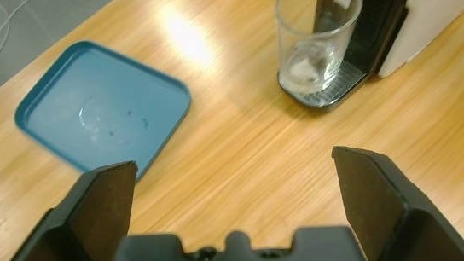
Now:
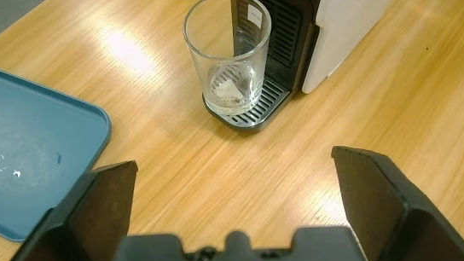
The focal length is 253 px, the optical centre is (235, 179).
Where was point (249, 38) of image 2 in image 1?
[332, 19]
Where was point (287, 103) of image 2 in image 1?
[362, 86]
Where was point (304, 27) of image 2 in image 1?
[394, 8]
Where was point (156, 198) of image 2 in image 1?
[225, 166]
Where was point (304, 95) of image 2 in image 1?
[379, 79]
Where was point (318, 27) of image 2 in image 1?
[407, 10]
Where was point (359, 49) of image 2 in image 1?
[443, 36]
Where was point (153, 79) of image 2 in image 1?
[230, 58]
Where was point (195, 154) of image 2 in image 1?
[264, 130]
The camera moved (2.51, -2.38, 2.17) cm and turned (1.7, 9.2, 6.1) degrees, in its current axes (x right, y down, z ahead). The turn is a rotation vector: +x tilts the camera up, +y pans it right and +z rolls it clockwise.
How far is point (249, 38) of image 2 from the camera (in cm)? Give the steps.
Match in image 1: (332, 19)
Lens distortion: small
With the camera's turn undone = (332, 19) rotated by (-1.7, -9.2, -6.1) degrees = (271, 29)
Disparity in x = 271 - 249 = 22 px
Pixels from centre = 271 - 235 = 36 px
Depth = (focal length * move right - pixels from centre * move ahead) / disparity = (253 * 2.51 - 36 * 2.17) / 22 = (635.03 - 78.12) / 22 = 556.91 / 22 = 25.3 cm
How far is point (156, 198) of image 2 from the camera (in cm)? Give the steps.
Match in image 1: (225, 166)
Lens distortion: small
With the camera's turn undone = (225, 166) rotated by (-1.7, -9.2, -6.1) degrees = (183, 177)
Disparity in x = 183 - 156 = 27 px
Pixels from centre = 183 - 235 = -52 px
Depth = (focal length * move right - pixels from centre * move ahead) / disparity = (253 * 2.51 - (-52) * 2.17) / 27 = (635.03 - (-112.84)) / 27 = 747.87 / 27 = 27.7 cm
